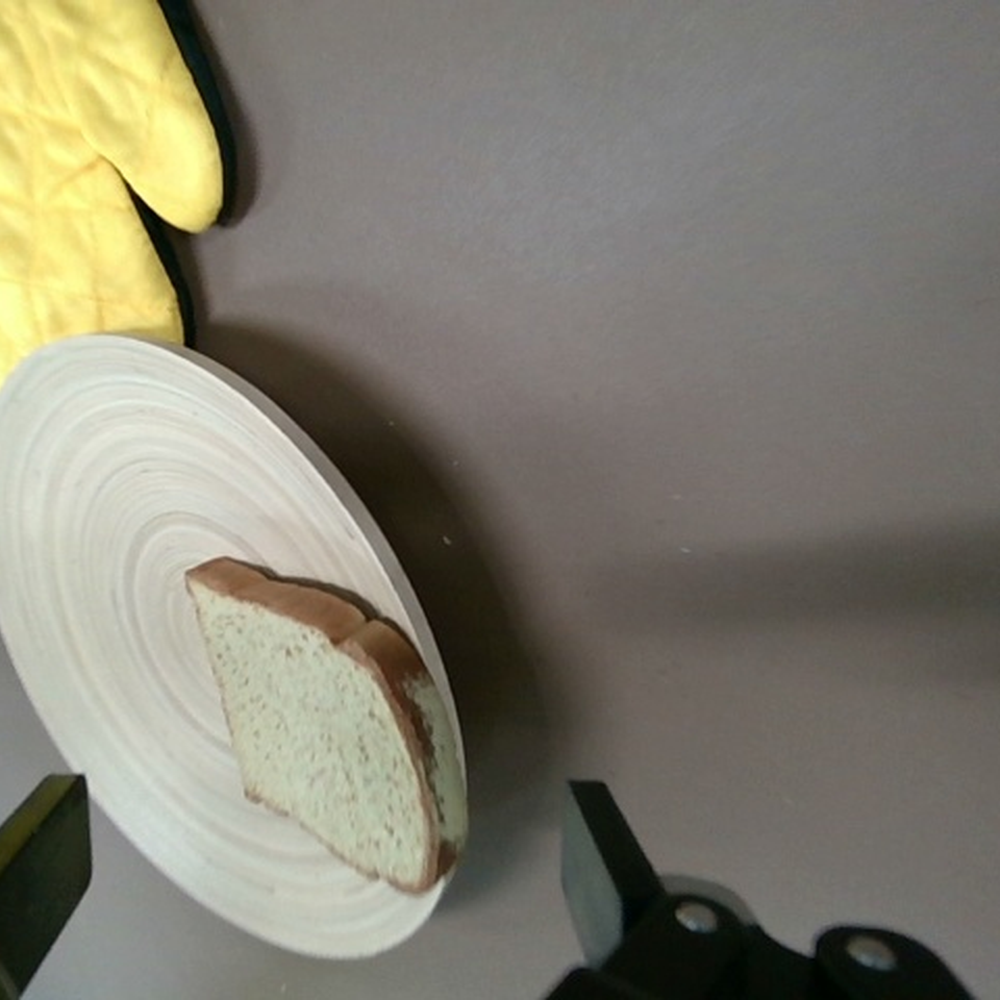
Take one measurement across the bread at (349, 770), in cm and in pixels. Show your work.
Real size ≈ 12.1 cm
Endpoints: (293, 578), (382, 880)
Apparent size = sqrt((382 - 293)^2 + (880 - 578)^2) = 315 px
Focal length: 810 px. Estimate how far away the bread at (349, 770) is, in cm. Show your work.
Distance = focal length * real size / apparent size = 810 * 12.1 / 315 = 31.1 cm
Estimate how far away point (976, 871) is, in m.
0.23
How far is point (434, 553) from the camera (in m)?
0.31
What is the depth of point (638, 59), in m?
0.21
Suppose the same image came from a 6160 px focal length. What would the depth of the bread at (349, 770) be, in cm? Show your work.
Distance = focal length * real size / apparent size = 6160 * 12.1 / 315 = 236.6 cm
